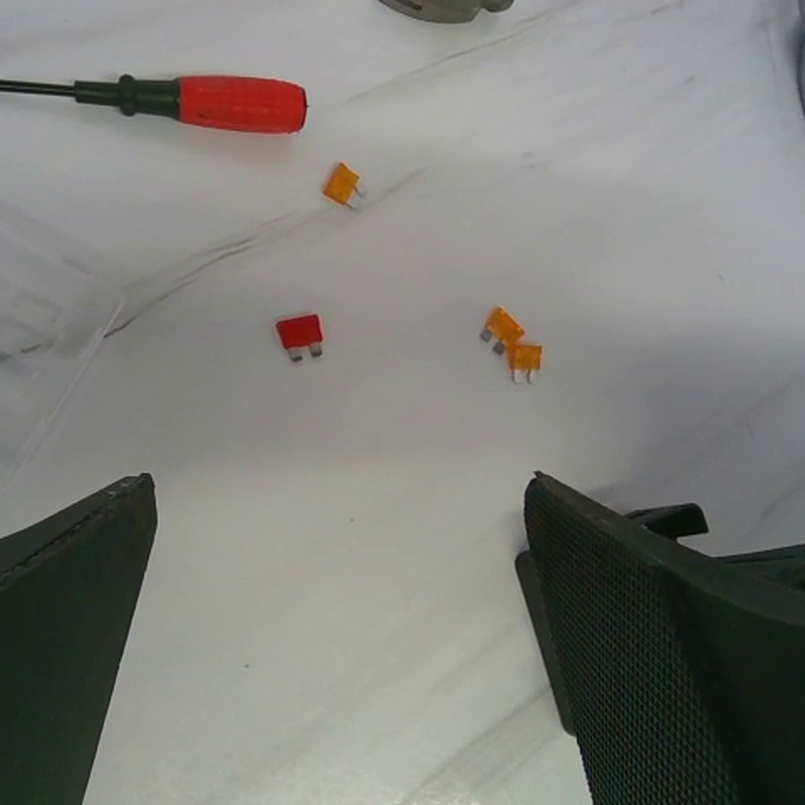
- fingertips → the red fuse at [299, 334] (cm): 14.6
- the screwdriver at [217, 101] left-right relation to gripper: left
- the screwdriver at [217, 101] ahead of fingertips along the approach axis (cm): 19.9
